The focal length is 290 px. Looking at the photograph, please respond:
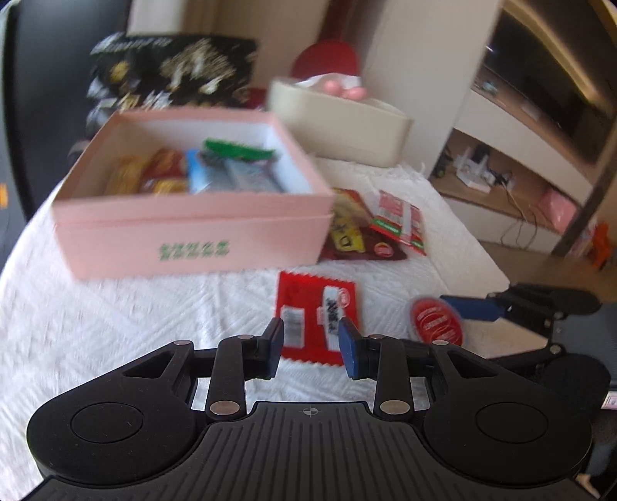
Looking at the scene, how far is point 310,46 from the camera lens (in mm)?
616

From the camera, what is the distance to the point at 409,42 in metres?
0.756

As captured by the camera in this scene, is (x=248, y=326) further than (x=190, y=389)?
Yes

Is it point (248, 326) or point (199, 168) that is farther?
point (199, 168)

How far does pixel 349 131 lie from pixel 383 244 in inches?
8.44

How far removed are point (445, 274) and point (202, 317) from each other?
24.1 centimetres

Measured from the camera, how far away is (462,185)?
4.647 feet

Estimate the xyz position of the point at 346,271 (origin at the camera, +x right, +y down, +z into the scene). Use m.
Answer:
(0.032, 0.015, 0.247)

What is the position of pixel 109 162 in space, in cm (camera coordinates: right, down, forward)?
(-20.7, -9.6, 23.7)

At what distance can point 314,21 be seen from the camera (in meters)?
0.616

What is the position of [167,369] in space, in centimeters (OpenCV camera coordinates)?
(-4.1, 3.4, 7.3)

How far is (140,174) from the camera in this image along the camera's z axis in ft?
0.809

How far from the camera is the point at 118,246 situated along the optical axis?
6.25 inches

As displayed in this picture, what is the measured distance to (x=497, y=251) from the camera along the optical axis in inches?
60.56

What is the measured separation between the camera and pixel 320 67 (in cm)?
62.0

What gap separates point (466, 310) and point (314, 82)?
366 millimetres

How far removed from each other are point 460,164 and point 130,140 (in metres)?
1.689

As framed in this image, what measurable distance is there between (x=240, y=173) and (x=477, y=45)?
44.86 inches

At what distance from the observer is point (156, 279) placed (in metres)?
0.188

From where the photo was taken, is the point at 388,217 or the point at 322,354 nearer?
the point at 322,354

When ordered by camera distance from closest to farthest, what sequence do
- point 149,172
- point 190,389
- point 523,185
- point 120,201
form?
point 190,389, point 120,201, point 149,172, point 523,185

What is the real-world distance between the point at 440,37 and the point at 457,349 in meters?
1.123

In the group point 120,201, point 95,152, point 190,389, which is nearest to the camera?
point 190,389
